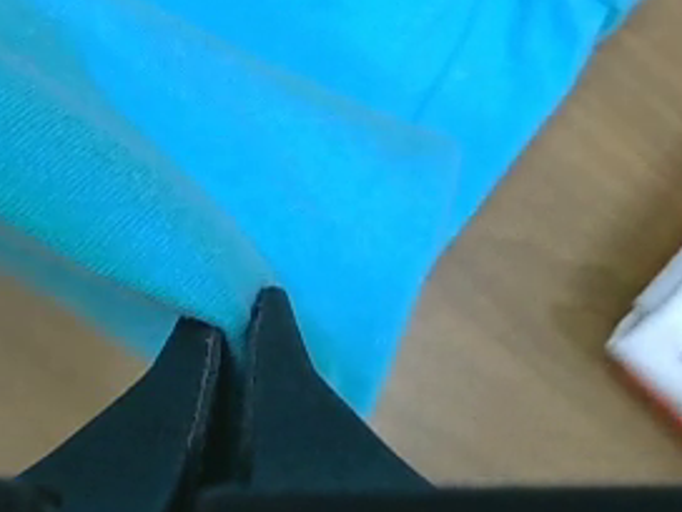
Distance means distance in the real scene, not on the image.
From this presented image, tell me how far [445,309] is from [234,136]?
0.278 ft

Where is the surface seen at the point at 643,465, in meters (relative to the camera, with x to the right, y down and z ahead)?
(0.095, 0.066, 0.322)

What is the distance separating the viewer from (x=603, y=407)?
1.045ft

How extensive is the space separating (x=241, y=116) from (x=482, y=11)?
0.084m

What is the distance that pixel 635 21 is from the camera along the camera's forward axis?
317 millimetres

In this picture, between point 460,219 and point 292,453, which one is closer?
point 292,453

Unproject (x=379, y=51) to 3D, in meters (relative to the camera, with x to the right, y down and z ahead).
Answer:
(0.011, -0.061, 0.292)

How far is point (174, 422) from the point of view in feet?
0.309

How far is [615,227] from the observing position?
31.8 centimetres

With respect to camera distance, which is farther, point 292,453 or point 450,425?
point 450,425

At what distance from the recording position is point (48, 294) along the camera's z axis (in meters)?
0.279

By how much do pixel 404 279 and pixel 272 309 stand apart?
164 mm

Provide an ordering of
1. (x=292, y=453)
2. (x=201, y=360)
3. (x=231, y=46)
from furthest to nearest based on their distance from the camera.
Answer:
(x=231, y=46) → (x=201, y=360) → (x=292, y=453)

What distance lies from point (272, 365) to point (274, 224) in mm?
170

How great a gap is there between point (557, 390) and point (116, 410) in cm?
23.7

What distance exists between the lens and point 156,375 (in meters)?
0.108

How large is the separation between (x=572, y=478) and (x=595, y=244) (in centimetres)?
7.3

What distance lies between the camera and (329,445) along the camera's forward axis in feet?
0.290

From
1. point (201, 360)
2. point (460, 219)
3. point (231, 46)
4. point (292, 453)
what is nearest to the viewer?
point (292, 453)

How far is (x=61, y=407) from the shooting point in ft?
0.922

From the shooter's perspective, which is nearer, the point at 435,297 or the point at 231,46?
the point at 231,46

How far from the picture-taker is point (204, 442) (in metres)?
0.092

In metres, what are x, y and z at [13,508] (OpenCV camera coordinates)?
(-0.013, 0.010, 0.039)
